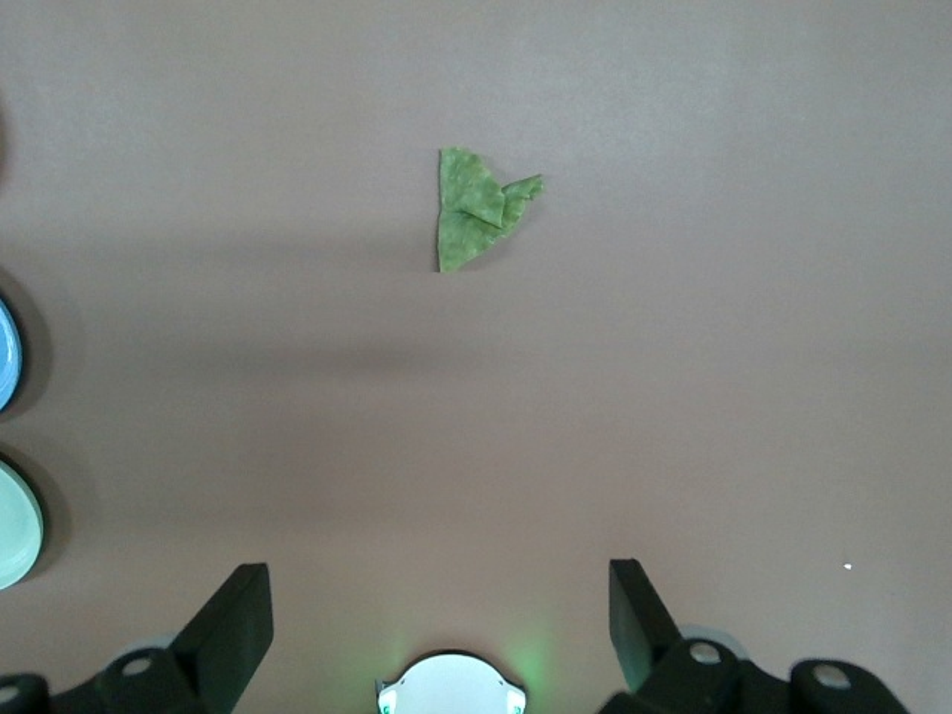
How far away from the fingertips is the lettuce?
~427 mm
